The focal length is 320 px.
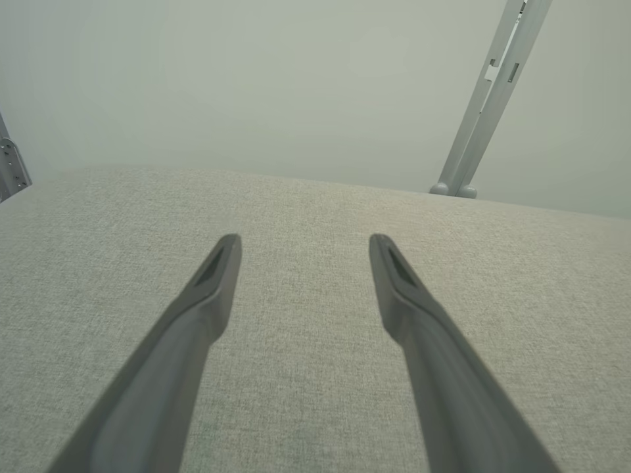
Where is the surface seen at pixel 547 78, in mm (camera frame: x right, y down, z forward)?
(441, -300, 608)

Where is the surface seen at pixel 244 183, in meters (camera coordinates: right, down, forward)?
(-0.084, -0.063, 0.373)

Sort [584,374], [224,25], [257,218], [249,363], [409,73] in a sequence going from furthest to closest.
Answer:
[409,73]
[224,25]
[257,218]
[584,374]
[249,363]

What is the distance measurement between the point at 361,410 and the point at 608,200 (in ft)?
2.950

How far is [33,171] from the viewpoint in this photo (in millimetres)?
693

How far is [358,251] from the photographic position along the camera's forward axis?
0.924ft

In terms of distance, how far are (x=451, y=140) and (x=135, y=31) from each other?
646mm

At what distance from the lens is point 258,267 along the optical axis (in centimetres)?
25.2

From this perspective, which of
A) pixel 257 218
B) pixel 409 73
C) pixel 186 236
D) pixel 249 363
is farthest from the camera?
pixel 409 73

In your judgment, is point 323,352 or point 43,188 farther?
point 43,188

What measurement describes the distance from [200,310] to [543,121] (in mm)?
800

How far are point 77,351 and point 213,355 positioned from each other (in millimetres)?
82

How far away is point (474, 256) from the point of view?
300mm

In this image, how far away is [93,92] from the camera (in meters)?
0.593

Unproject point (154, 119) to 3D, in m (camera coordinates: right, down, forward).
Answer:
(-0.333, -0.243, 0.630)

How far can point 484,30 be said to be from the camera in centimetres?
55.6

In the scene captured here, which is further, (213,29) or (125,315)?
(213,29)

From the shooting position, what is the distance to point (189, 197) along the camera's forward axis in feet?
1.067

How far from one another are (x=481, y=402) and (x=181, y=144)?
0.722 meters

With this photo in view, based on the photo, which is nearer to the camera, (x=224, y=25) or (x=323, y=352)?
(x=323, y=352)

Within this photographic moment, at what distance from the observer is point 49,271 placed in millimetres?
225

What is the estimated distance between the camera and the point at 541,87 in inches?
24.30

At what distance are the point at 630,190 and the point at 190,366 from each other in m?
1.022
